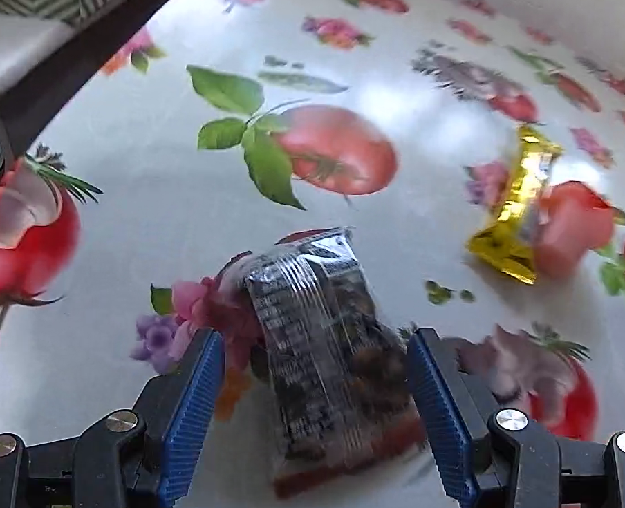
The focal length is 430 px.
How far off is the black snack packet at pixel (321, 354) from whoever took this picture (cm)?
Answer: 12.9 cm
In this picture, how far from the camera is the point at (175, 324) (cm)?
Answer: 14.6 cm
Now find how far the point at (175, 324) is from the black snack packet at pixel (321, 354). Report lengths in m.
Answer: 0.055 m
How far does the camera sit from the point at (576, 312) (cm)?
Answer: 19.7 cm
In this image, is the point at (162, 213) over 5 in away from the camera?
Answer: Yes
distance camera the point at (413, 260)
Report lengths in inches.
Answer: 7.4 in
